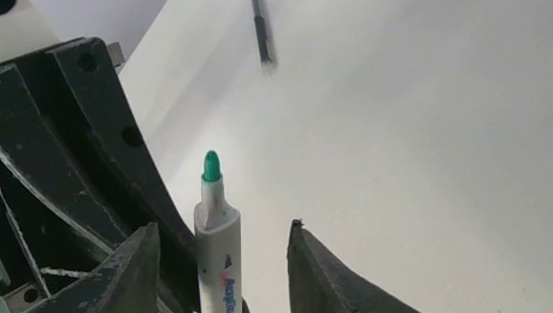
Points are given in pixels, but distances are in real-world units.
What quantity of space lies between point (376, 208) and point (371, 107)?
8.1 cm

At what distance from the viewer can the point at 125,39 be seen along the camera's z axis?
32.11 inches

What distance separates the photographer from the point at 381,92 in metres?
0.393

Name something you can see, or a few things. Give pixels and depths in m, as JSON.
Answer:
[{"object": "thin black pen", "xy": [263, 30], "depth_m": 0.530}]

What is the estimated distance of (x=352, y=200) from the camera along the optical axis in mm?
374

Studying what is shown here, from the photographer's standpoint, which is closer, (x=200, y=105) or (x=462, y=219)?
(x=462, y=219)

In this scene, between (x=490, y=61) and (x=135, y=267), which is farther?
(x=490, y=61)

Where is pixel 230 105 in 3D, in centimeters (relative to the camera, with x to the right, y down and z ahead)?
(-4.8, -5.2, 52.9)

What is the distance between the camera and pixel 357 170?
1.253 ft

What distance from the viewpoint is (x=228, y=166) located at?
0.494m

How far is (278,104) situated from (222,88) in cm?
10.2

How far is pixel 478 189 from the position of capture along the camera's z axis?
313 mm

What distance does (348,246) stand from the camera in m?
0.362

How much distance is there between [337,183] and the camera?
1.279 feet

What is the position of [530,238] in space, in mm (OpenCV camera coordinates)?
(132, 44, 282)

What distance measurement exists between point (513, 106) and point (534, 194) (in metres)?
0.056

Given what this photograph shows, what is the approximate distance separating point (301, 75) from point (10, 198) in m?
0.322

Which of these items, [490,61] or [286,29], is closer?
[490,61]
